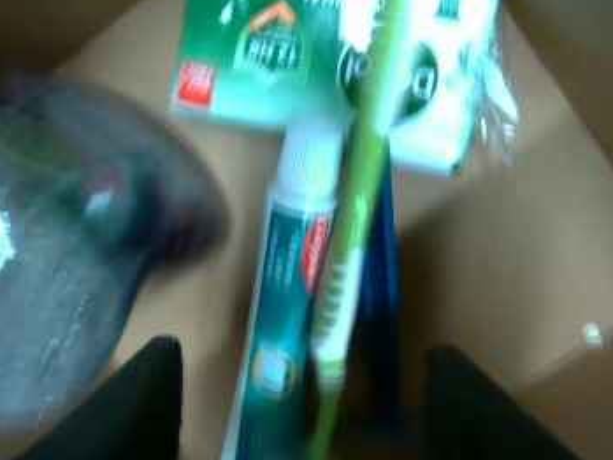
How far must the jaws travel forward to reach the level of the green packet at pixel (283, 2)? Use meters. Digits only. 0.091
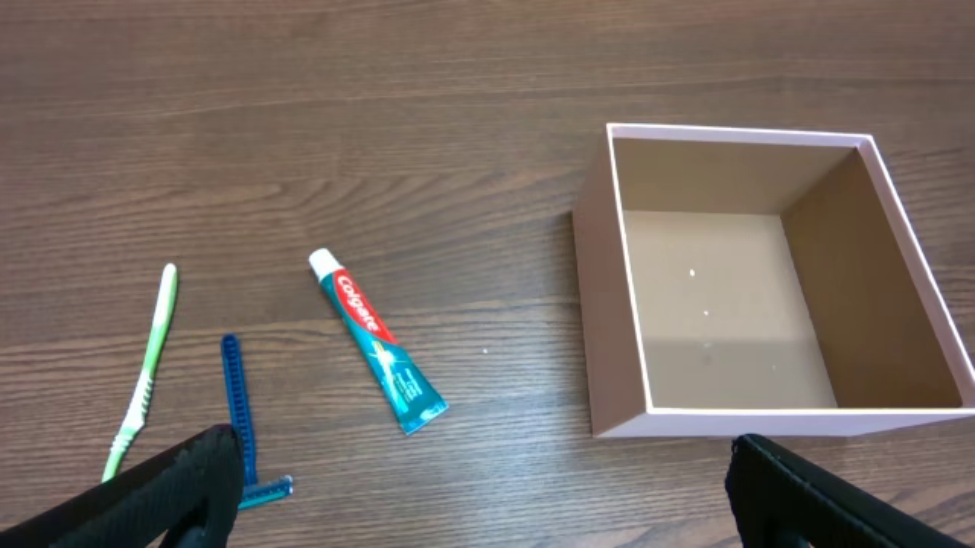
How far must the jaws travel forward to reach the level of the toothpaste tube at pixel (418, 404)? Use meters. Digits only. 0.183
